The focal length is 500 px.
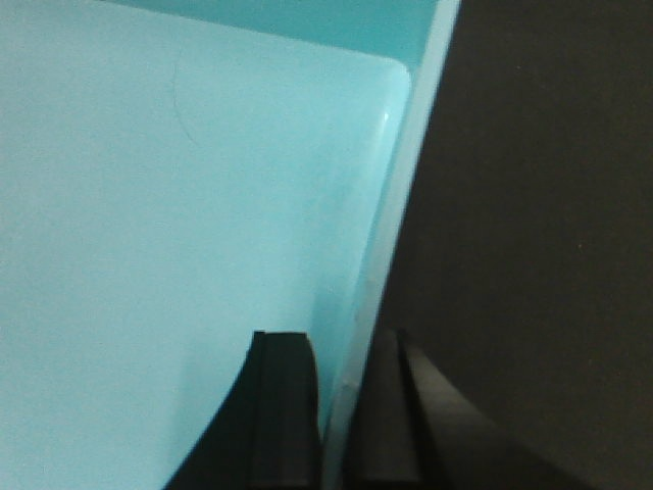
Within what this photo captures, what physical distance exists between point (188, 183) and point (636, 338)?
13.69 inches

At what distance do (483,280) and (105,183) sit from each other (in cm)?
27.5

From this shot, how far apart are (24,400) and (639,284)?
0.408 m

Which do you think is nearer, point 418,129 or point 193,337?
point 418,129

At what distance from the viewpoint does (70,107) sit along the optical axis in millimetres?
210

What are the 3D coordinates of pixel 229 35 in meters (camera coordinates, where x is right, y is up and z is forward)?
(-0.039, 0.079, 0.207)

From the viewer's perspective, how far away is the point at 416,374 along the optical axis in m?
0.096

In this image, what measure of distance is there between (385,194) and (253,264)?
5.8cm

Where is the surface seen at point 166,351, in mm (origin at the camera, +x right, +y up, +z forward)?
(-61, -48, 197)

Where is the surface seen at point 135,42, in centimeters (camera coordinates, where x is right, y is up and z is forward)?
(-7.8, 7.7, 21.1)

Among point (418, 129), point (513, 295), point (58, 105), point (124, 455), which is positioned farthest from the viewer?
point (513, 295)

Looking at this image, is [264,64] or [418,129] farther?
[264,64]

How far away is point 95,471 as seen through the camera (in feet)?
0.605

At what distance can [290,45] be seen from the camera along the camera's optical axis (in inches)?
8.01

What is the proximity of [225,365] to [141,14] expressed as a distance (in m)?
0.147

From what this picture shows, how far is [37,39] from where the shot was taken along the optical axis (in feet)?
0.703

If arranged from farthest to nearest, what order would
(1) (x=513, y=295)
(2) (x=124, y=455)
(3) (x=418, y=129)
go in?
(1) (x=513, y=295)
(2) (x=124, y=455)
(3) (x=418, y=129)

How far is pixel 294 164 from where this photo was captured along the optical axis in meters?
0.202

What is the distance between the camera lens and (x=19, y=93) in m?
0.211

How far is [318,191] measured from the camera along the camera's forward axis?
0.660 ft

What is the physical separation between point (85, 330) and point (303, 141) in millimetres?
114

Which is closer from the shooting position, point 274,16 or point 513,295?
point 274,16

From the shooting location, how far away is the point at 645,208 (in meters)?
0.412
